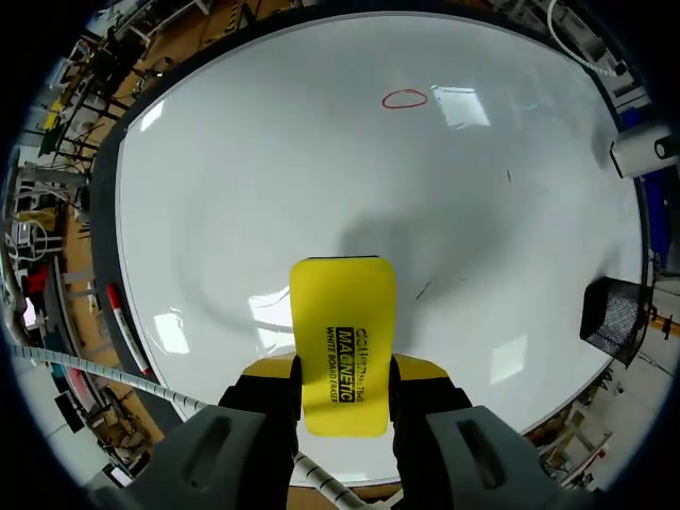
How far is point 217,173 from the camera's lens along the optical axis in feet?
0.543

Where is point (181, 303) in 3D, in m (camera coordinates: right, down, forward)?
(-0.166, 0.044, 0.179)

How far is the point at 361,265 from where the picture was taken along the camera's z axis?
0.089 m

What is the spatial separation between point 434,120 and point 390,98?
0.041 metres

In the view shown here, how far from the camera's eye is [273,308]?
0.172 metres

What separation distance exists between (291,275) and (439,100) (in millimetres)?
187

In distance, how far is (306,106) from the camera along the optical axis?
6.11 inches

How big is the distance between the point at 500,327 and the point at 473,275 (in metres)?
0.061

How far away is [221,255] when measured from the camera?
0.171 meters

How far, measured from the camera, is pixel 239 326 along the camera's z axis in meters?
0.176

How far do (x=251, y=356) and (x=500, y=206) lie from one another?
25.4 centimetres

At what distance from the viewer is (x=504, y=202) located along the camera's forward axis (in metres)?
0.150

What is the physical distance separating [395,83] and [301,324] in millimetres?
200

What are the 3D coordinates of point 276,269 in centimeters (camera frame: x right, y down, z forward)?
(-5.3, 0.7, 16.9)

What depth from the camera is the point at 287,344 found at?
174 millimetres

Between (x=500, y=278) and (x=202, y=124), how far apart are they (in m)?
0.317

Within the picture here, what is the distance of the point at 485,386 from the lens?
165 mm

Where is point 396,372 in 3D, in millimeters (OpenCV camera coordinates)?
(22, 48, 86)
